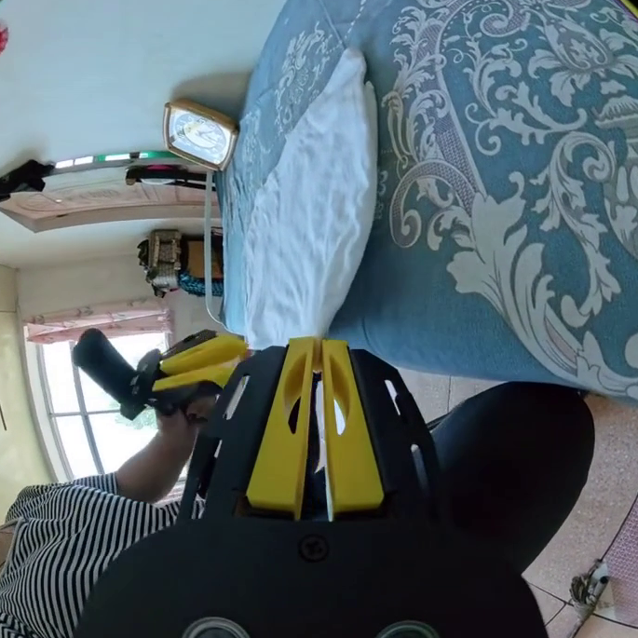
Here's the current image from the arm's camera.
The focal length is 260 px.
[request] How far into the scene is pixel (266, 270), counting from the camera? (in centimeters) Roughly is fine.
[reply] 67 centimeters
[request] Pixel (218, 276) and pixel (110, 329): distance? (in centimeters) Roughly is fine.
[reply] 186 centimeters
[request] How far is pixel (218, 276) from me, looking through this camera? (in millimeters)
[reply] 3049 millimeters
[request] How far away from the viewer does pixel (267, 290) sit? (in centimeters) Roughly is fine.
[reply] 65 centimeters
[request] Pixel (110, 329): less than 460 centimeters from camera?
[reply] yes
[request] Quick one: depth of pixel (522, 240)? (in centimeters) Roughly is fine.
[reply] 14 centimeters
